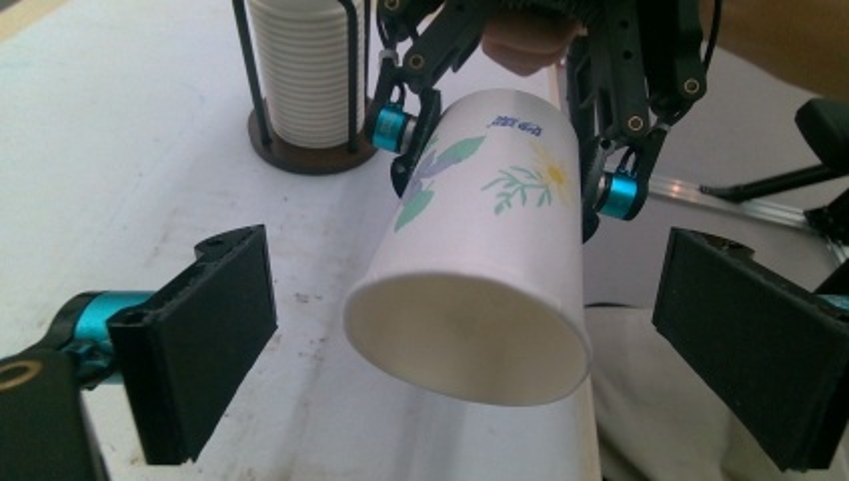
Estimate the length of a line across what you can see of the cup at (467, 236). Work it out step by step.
Actual size ~ 9.9 cm
Opposite edges: (467, 97), (467, 399)
Size in the image = 399 - 97 = 302 px
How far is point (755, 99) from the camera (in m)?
1.603
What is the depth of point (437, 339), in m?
0.109
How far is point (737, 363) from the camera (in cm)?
7.0
